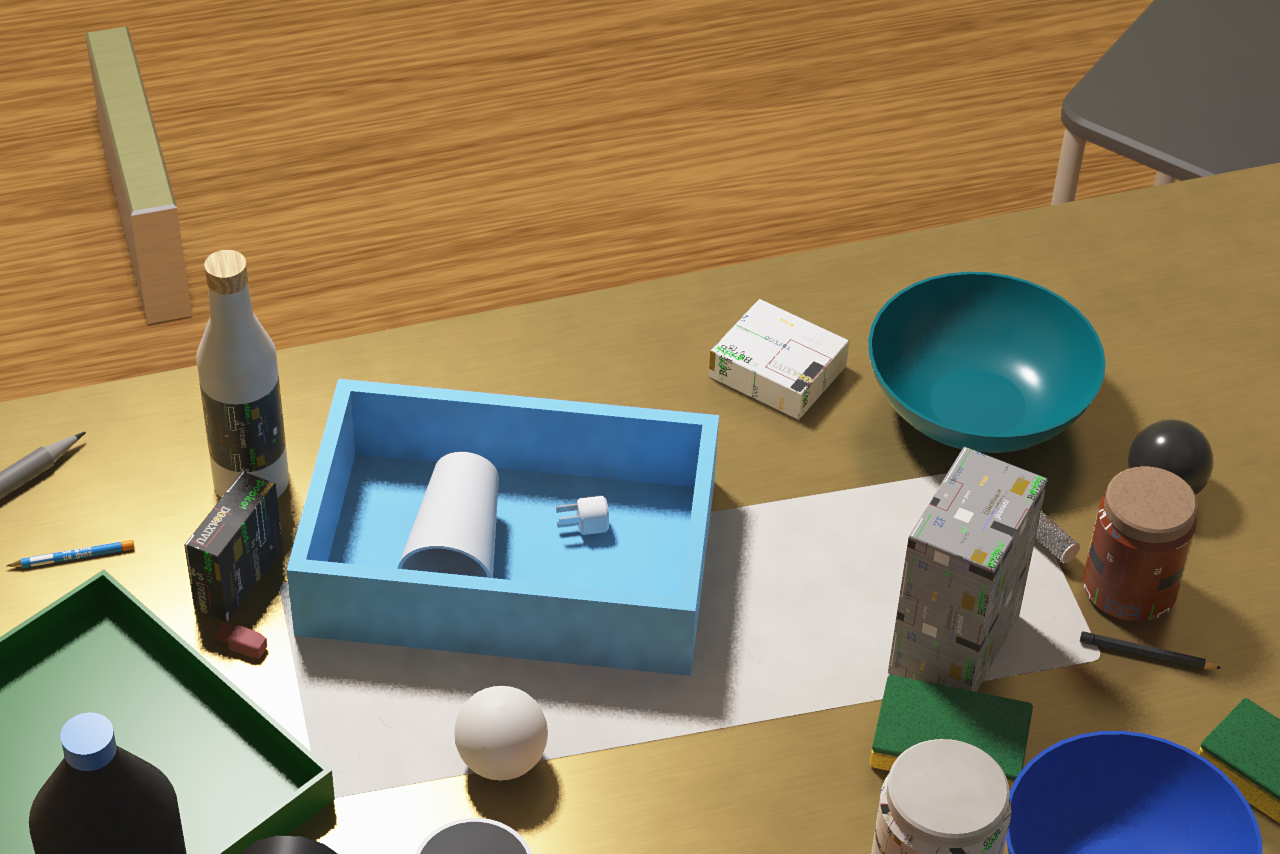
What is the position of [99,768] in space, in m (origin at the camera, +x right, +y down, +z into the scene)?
(-0.311, 0.197, 1.476)

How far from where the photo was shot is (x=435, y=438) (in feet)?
6.665

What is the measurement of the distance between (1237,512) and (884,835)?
0.514m

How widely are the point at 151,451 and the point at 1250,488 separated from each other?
2.896 ft

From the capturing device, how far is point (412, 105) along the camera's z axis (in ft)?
12.584

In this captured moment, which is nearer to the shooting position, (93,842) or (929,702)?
(93,842)

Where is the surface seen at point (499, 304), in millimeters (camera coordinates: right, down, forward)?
(-194, -169, 3539)

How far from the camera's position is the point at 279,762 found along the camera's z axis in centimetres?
184.2

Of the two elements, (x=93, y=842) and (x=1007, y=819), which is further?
(x=1007, y=819)

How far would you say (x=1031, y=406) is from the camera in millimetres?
2111

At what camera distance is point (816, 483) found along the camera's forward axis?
2.051 m

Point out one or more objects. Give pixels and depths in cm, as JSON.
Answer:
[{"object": "box", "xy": [778, 359], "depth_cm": 210.5}, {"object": "plug", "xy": [242, 640], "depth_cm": 190.5}]

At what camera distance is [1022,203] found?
3717mm

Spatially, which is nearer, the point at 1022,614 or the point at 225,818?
the point at 225,818

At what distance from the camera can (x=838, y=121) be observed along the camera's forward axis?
12.587ft

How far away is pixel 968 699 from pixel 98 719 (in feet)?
2.219

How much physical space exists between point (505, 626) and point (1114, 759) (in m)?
0.451

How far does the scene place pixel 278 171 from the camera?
372.2cm
